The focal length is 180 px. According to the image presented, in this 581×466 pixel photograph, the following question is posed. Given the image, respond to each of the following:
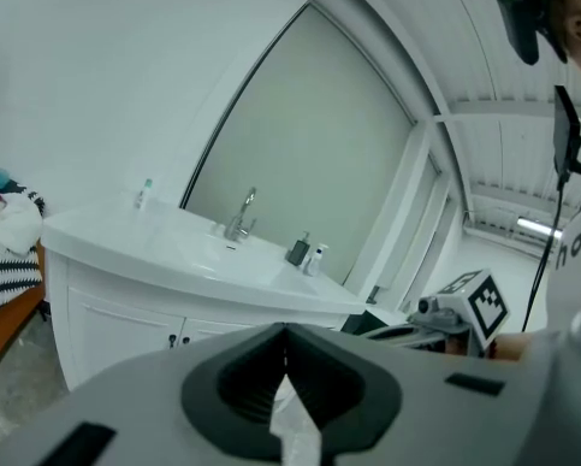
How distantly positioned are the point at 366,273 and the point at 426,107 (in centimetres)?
192.2

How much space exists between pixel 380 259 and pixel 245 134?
1557mm

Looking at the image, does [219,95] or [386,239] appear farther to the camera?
[386,239]

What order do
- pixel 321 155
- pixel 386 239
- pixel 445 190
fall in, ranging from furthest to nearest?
pixel 445 190, pixel 386 239, pixel 321 155

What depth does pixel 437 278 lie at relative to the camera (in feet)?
8.775

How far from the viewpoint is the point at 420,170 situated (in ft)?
5.432

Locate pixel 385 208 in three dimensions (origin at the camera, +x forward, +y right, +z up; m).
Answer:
(1.672, 0.939, 0.240)

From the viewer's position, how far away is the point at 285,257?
102.9cm

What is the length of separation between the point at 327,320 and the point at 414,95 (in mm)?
2167

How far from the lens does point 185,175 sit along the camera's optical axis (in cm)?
75.1

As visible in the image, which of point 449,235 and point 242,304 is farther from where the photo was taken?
point 449,235

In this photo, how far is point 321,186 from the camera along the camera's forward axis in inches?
52.32

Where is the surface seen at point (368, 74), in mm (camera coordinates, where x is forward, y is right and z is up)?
(1267, 712, 1445)

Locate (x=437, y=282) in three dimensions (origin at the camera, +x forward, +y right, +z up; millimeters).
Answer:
(2730, 2679, -893)

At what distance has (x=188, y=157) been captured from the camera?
0.735m

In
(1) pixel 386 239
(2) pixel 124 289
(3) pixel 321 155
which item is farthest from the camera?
(1) pixel 386 239

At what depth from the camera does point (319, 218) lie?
139.7cm

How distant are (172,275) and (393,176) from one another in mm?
2035

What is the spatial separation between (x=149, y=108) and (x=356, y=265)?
74.92 inches

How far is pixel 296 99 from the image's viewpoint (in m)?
1.060

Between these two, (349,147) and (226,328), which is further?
(349,147)

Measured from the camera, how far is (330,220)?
1.453 m

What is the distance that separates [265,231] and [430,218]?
2.315 metres
